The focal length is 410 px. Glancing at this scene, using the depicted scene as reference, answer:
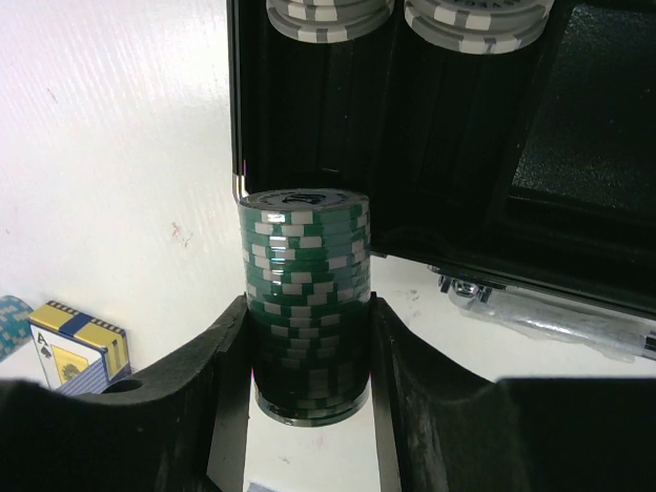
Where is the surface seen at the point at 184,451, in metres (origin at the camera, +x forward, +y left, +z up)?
(0.063, 0.022, -0.032)

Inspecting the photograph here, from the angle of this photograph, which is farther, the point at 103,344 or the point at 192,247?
the point at 103,344

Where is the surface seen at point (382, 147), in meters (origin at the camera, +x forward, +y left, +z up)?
(0.147, -0.019, 0.035)

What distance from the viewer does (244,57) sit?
139mm

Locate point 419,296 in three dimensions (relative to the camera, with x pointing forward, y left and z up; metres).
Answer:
(0.203, -0.045, -0.025)

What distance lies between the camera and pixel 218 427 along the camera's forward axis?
0.259 feet

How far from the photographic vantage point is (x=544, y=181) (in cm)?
15.1

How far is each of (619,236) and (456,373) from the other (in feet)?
0.341

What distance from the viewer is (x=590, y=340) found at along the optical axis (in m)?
0.176

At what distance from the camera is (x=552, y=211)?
0.496 ft

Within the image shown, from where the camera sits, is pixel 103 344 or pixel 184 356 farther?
pixel 103 344

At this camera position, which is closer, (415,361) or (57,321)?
(415,361)

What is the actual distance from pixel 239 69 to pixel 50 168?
16.5cm

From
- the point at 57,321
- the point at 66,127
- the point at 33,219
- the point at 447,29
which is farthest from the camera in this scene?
the point at 57,321

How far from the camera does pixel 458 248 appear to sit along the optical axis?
0.141 m

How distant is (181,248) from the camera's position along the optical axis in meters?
0.238

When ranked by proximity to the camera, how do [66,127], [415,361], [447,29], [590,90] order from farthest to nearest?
[66,127] > [590,90] > [447,29] > [415,361]

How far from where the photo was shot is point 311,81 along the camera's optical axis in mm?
145

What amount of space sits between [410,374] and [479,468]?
3.6cm

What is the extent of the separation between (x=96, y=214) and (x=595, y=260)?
255mm

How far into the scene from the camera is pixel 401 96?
145mm

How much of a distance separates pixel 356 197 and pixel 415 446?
81 millimetres

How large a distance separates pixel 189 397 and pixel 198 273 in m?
0.184
